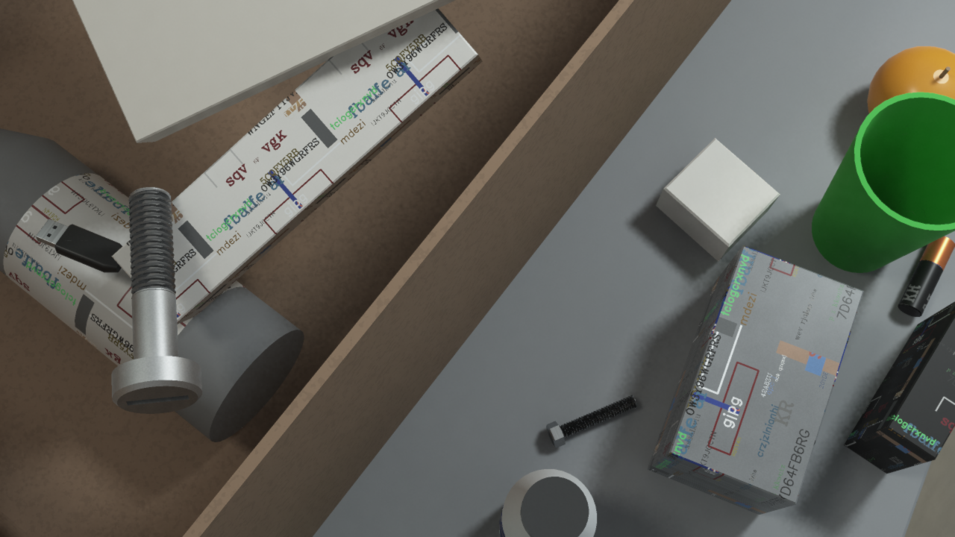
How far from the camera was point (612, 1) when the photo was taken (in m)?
0.702

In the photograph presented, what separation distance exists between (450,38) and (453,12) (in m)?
0.202

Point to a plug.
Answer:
(80, 245)

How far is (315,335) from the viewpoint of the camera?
639 mm

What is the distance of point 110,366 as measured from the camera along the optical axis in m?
0.634

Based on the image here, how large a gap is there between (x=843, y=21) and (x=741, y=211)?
16.7 centimetres

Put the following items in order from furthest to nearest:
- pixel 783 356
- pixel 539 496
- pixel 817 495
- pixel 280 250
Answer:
pixel 280 250
pixel 817 495
pixel 783 356
pixel 539 496

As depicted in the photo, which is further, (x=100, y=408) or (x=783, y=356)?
(x=100, y=408)

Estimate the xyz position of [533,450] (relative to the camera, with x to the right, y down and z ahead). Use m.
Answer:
(0.032, 0.104, 0.623)

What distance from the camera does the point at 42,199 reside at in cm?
58.4

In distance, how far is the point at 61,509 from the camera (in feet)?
2.005

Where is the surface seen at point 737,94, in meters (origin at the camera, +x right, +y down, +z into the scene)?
(0.164, -0.110, 0.686)

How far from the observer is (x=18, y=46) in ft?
2.278

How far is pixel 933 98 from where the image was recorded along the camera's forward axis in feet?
1.842

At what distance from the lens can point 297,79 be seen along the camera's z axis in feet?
2.254

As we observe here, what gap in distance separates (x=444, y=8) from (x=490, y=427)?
0.272 m

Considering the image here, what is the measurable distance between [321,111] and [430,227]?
0.521 ft

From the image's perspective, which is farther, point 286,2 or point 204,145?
point 204,145
